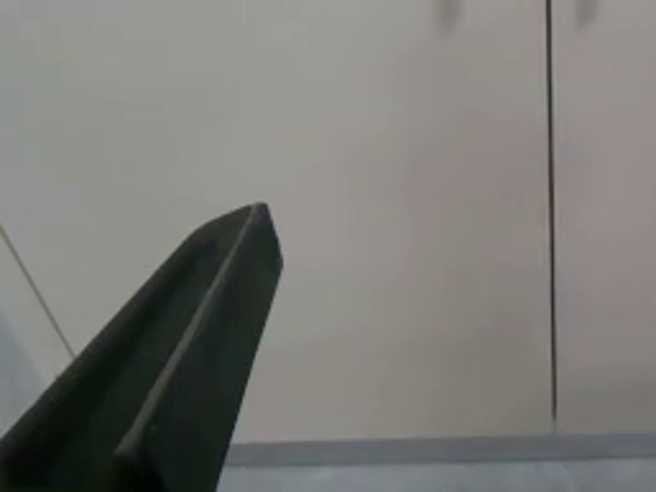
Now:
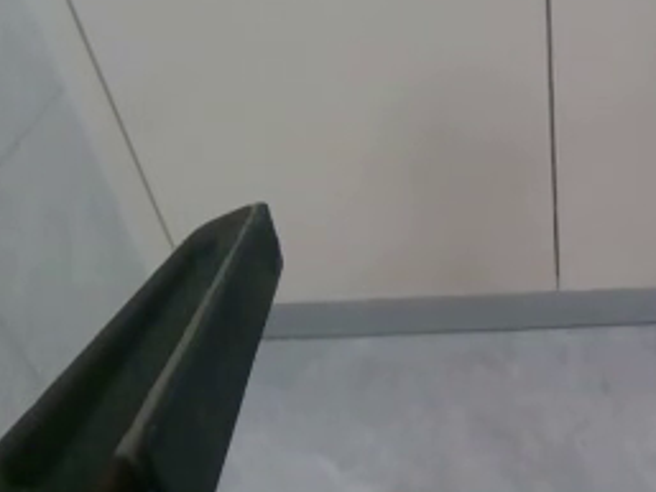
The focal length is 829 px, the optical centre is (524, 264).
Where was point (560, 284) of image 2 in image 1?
[557, 427]
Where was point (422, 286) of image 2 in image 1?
[391, 427]
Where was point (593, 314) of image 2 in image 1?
[594, 442]
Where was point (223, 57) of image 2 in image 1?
[133, 179]
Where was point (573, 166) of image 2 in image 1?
[575, 304]
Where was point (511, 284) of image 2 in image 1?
[498, 425]
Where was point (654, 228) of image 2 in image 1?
out of view
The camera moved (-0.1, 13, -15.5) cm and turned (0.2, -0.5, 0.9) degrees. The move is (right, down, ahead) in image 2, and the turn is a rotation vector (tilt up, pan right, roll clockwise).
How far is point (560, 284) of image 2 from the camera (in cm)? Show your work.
Match in image 1: (557, 427)
Lens distortion: small
Without the rotation = (557, 427) rotated by (-0.2, 0.5, -0.9) degrees = (567, 429)
Parallax in y = 429 - 284 = 145 px
Pixels from centre = 429 - 264 = 165 px
Depth = (focal length * move down - pixels from centre * move ahead) / parallax = (829 * 13 - 165 * (-15.5)) / 145 = (10777 - (-2557.5)) / 145 = 13334.5 / 145 = 92.0 cm
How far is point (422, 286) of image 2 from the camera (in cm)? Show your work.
Match in image 1: (391, 427)
Lens distortion: small
Without the rotation = (391, 427) rotated by (-0.2, 0.5, -0.9) degrees = (401, 432)
Parallax in y = 432 - 286 = 146 px
Pixels from centre = 432 - 264 = 168 px
Depth = (focal length * move down - pixels from centre * move ahead) / parallax = (829 * 13 - 168 * (-15.5)) / 146 = (10777 - (-2604)) / 146 = 13381 / 146 = 91.7 cm
